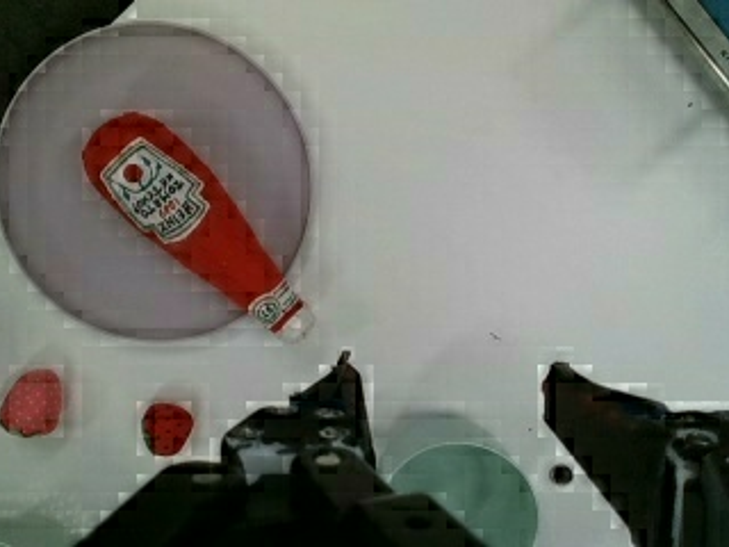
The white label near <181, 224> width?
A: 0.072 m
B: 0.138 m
A
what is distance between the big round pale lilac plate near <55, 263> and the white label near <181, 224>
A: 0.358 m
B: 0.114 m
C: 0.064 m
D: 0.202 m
B
